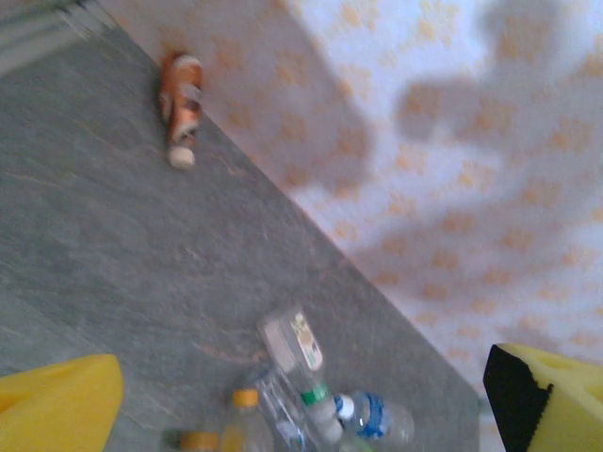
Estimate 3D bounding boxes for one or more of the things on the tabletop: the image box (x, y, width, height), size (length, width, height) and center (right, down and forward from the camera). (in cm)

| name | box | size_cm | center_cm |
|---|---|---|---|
| clear plastic bottle | [259, 307, 84, 137] | [19.8, 4.6, 6.0] | [-0.1, 21.7, 52.2] |
| clear plastic container | [259, 307, 65, 84] | [11.4, 4.6, 6.0] | [-1.8, 17.6, 52.4] |
| orange bottle | [159, 53, 44, 116] | [16.4, 4.6, 6.4] | [-17.6, -16.3, 52.6] |

